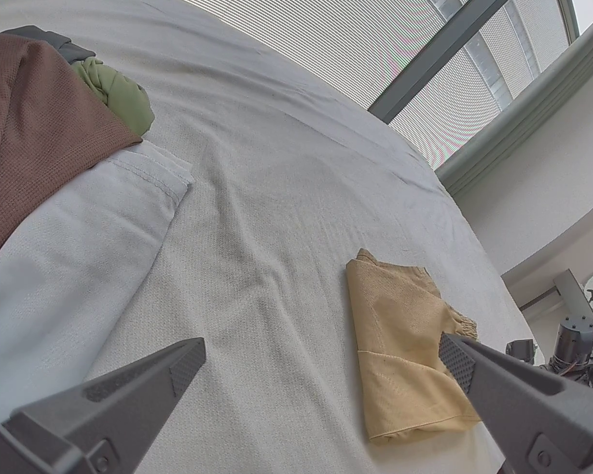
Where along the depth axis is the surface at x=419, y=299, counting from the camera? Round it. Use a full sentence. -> The camera is separated from the surface at x=419, y=299 by 0.33 metres.
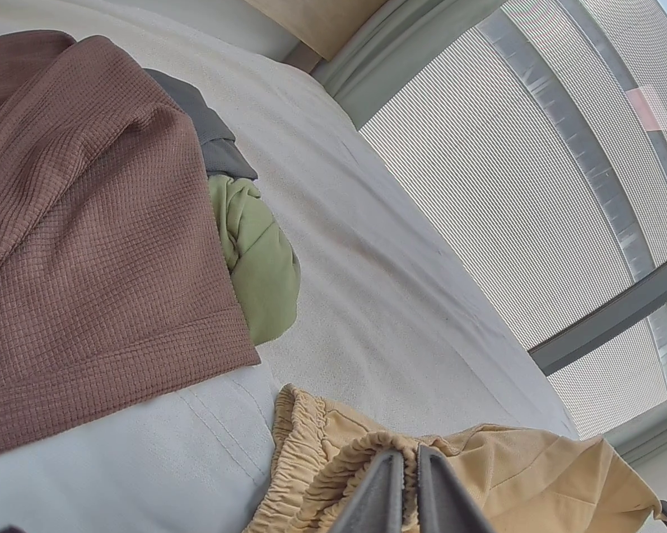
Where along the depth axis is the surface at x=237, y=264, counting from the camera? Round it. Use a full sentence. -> The camera is separated from the surface at x=237, y=264 by 0.18 metres.
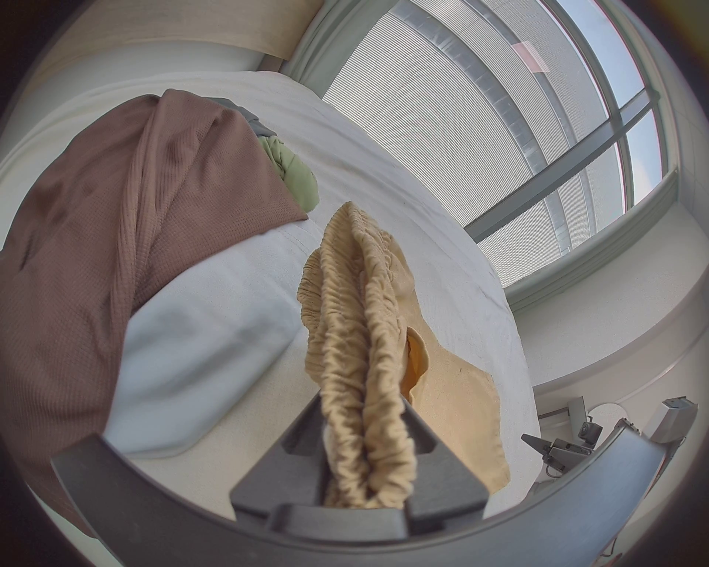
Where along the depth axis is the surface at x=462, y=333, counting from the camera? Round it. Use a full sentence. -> The camera is separated from the surface at x=462, y=333 by 0.38 metres.
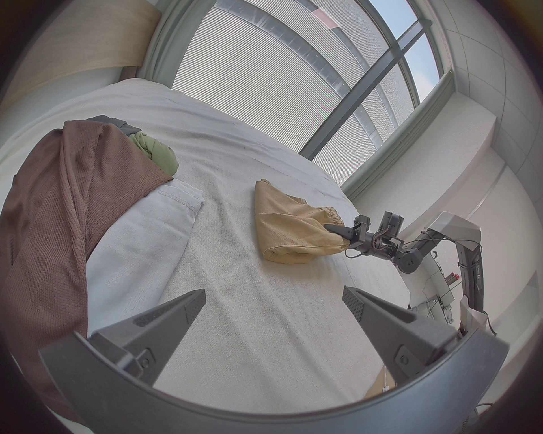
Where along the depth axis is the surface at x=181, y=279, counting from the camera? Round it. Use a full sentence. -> The camera is separated from the surface at x=181, y=279 by 0.16 metres.
